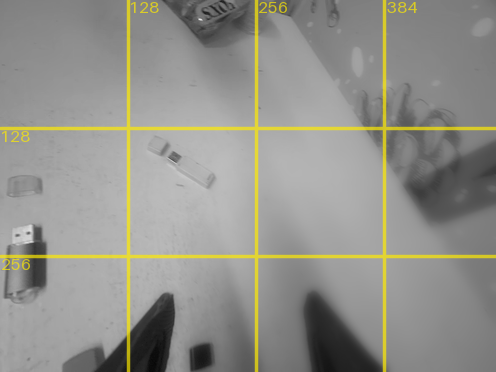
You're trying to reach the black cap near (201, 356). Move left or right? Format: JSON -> {"result": "left"}
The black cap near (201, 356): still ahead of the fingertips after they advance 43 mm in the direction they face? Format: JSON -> {"result": false}
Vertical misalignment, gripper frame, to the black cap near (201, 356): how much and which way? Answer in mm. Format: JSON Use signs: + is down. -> {"down_mm": 103}
